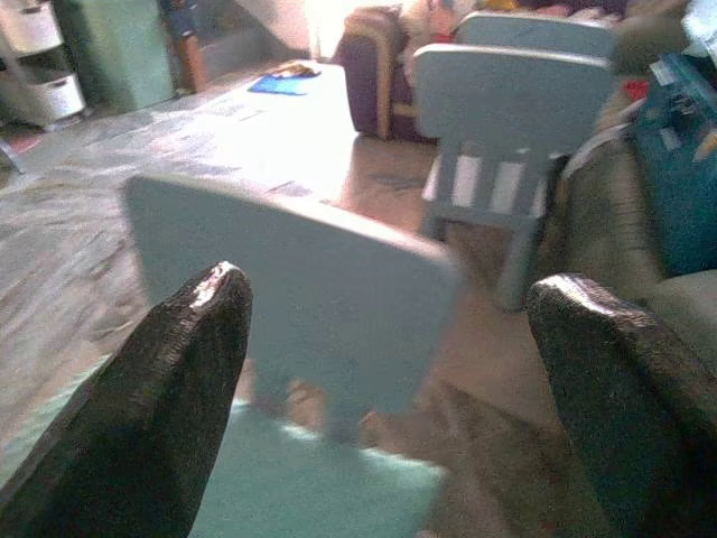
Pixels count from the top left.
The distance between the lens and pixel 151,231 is 49 centimeters.
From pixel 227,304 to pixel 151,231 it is 46 centimeters.
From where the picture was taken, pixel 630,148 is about 99 centimeters away.
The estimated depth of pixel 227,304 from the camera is 9 centimeters.
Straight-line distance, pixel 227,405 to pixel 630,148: 112 centimeters.
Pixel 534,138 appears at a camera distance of 94 centimeters.
